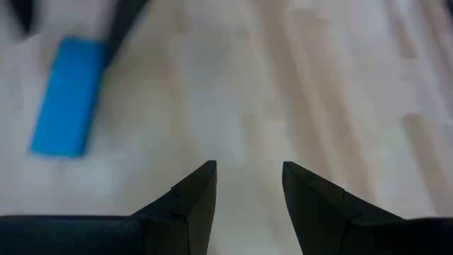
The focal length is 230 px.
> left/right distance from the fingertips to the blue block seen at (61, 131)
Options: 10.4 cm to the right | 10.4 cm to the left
10.4 cm to the left
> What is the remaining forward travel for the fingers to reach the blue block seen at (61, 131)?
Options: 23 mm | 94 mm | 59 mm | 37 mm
23 mm
